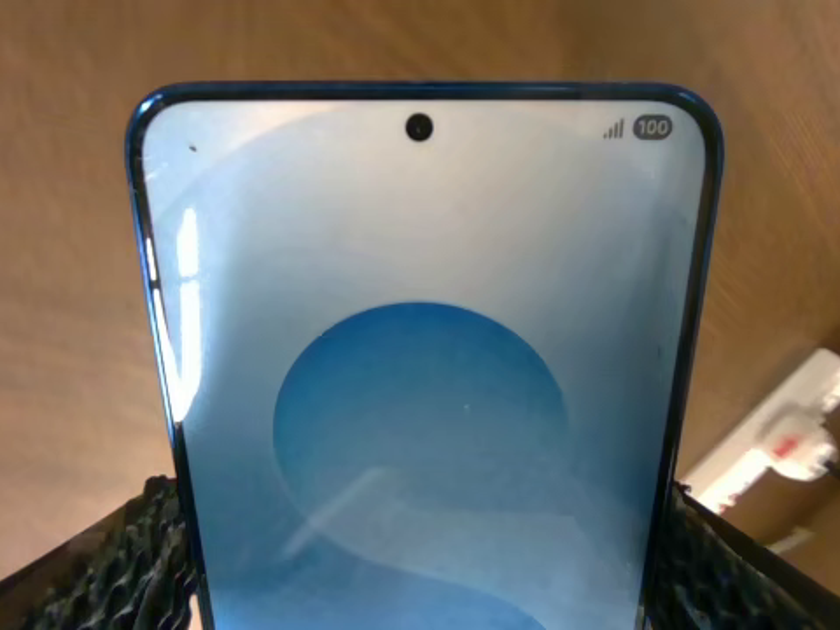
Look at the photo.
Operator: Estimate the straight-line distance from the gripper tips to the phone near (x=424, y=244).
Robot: Measured at the fingertips, my distance to the phone near (x=424, y=244) is 4.8 centimetres.
